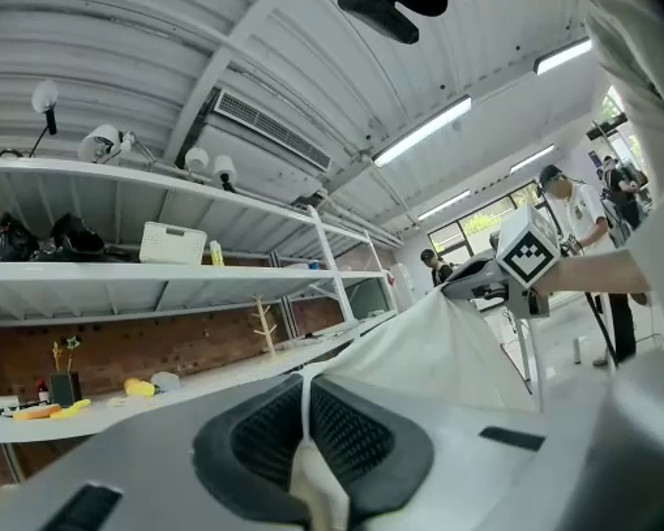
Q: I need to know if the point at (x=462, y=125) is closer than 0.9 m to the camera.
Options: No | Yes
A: No
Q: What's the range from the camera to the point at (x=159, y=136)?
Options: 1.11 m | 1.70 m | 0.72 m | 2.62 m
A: 1.11 m
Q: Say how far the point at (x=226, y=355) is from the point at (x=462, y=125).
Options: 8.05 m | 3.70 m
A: 3.70 m
